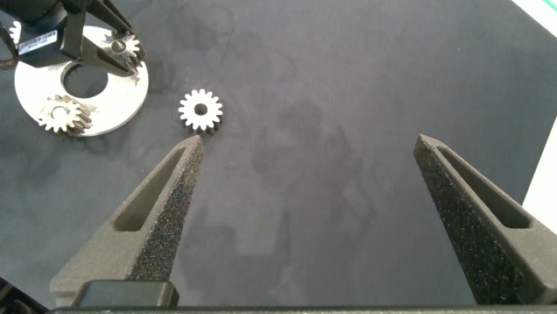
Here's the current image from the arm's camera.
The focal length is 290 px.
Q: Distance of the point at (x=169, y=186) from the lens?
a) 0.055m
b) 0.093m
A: b) 0.093m
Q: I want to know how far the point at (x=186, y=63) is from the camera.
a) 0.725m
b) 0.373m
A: b) 0.373m
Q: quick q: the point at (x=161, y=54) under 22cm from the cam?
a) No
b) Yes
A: a) No
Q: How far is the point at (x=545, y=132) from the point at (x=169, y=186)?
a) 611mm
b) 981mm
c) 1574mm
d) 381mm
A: a) 611mm
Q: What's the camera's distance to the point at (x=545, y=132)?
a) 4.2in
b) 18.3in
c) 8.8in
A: b) 18.3in
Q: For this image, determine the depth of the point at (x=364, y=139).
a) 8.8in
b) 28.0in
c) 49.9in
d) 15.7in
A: d) 15.7in
